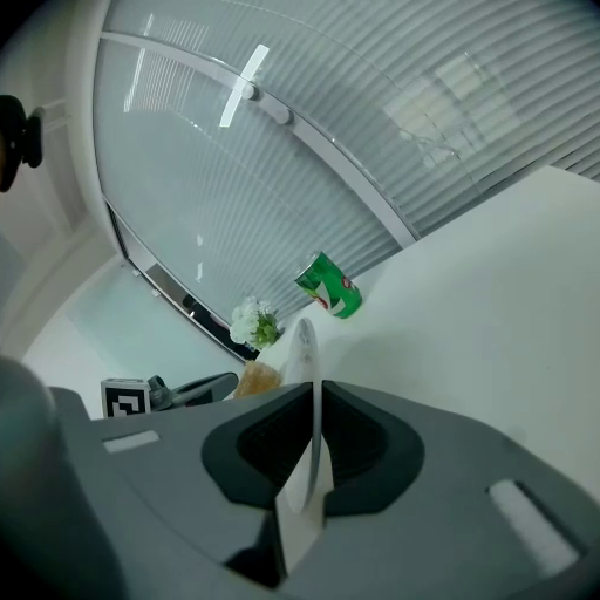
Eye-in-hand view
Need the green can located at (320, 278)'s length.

Roughly 110 mm.

